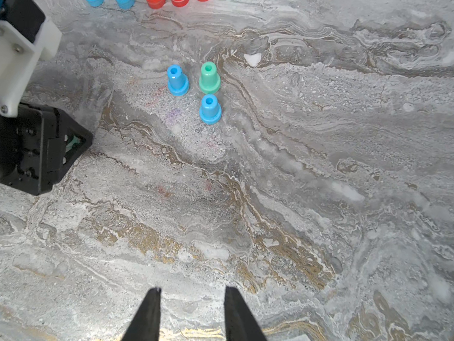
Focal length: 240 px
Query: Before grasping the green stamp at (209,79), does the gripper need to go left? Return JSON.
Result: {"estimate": false}
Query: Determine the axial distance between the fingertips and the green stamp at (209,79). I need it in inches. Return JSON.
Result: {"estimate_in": 8.6}
